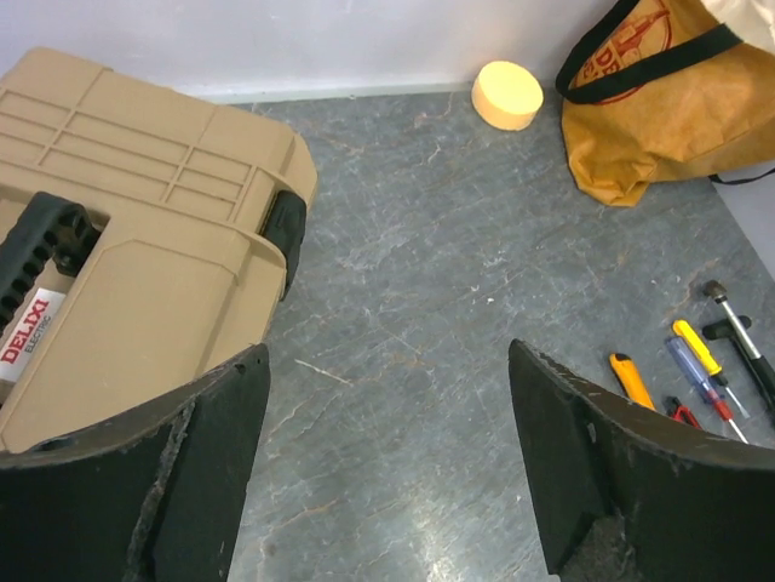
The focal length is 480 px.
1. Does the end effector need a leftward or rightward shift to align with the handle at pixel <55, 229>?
left
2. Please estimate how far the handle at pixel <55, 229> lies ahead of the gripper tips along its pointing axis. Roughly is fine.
11 cm
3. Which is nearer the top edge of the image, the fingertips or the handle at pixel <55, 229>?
the handle at pixel <55, 229>
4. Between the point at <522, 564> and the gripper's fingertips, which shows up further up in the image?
the gripper's fingertips
